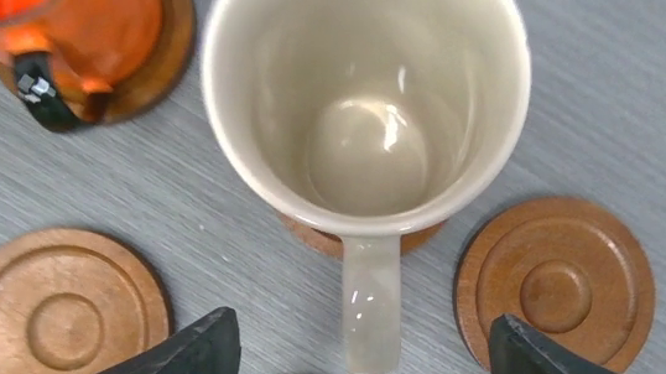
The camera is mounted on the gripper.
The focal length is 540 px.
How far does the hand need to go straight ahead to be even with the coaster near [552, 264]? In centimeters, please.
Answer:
10.4 cm.
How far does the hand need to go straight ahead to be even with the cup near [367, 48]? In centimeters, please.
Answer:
11.2 cm.
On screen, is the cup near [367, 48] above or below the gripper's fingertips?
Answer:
Above.
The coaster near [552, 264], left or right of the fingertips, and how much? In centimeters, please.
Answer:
Right 10.2 cm.
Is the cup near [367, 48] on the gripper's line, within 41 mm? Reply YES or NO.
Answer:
YES.
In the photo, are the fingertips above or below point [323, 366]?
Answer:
Above.
